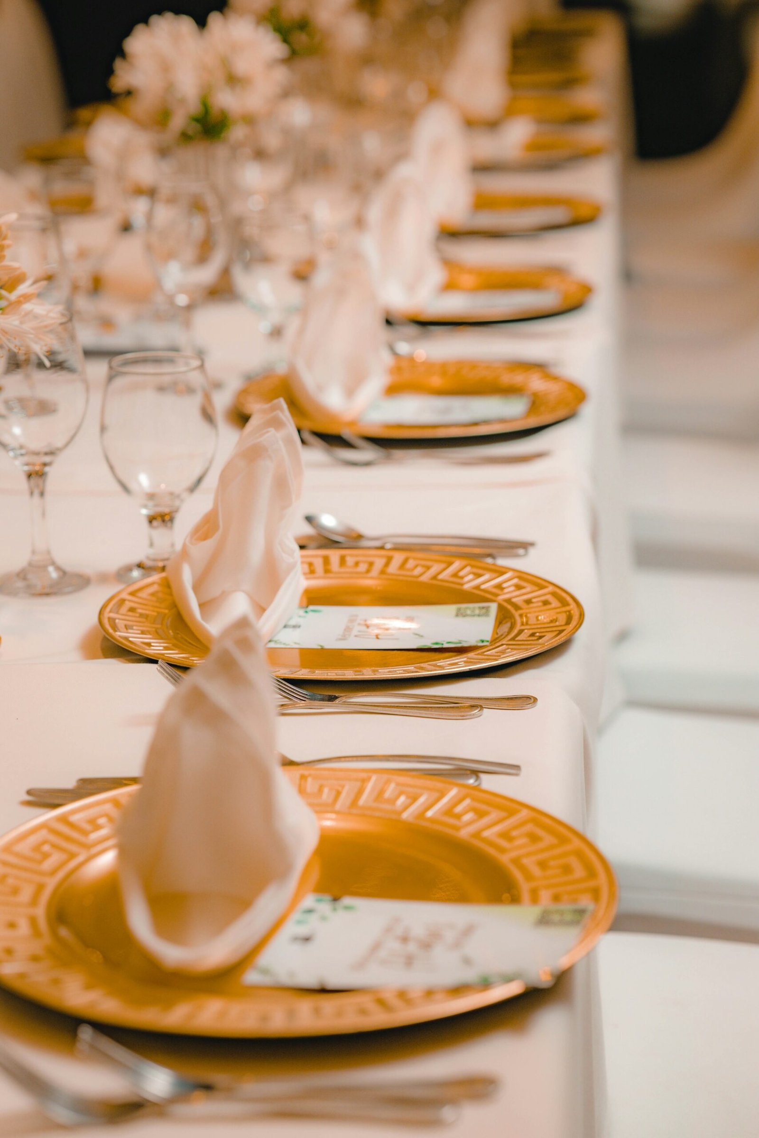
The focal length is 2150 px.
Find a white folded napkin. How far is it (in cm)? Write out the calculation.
Pixel: (214, 820)
Edge pixels: (193, 970), (245, 618)
Size in the image = √((245 - 193)² + (970 - 618)²) = 356 px
Actual size ≈ 18.1 cm
Depth = focal length × actual size / size in the image = 2150 × 18.1 / 356 = 109.3 cm
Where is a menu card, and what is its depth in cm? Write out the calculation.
Pixel: (417, 945)
Edge pixels: (256, 959), (577, 938)
Size in the image = √((577 - 256)² + (959 - 938)²) = 322 px
Actual size ≈ 16.1 cm
Depth = focal length × actual size / size in the image = 2150 × 16.1 / 322 = 107.5 cm
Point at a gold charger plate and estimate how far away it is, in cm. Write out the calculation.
Pixel: (368, 584)
Edge pixels: (101, 621), (579, 608)
Size in the image = √((579 - 101)² + (621 - 608)²) = 478 px
Actual size ≈ 33.8 cm
Depth = focal length × actual size / size in the image = 2150 × 33.8 / 478 = 152.0 cm
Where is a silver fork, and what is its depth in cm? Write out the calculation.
Pixel: (257, 1088)
Edge pixels: (80, 1050), (489, 1095)
Size in the image = √((489 - 80)² + (1095 - 1050)²) = 411 px
Actual size ≈ 19.1 cm
Depth = focal length × actual size / size in the image = 2150 × 19.1 / 411 = 99.9 cm
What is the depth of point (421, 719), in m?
1.350
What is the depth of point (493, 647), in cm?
144.6
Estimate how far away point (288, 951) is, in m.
1.081
